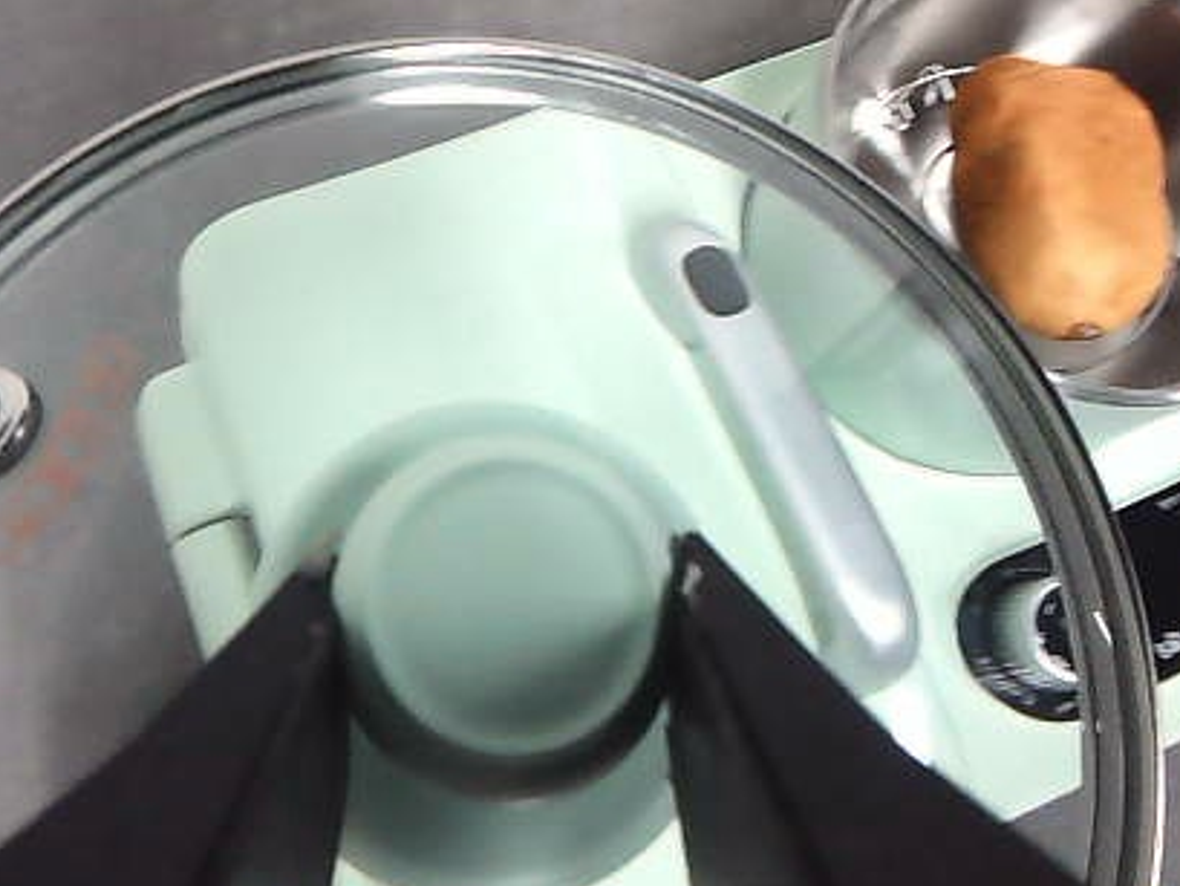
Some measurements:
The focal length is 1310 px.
Which side edge of the image is the potato close to, left or right?
Answer:
Right.
If detections are sorted by top-left-origin y in descending order, which comes first, the potato or the lid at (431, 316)?
Answer:
The lid.
With x increasing rightward in the image, would sorting the list [the potato, the lid] by ascending x leave it unchanged?
Answer:
No.
Under the convention that brightness falls off with distance from the lens in a depth image, which object shows up more dimly, the potato or the lid?
Answer:
The potato.
Suppose a depth sensor's output is colored so far things are bright and near things are dark. Which of the lid or the potato shows up darker?
Answer:
The lid.
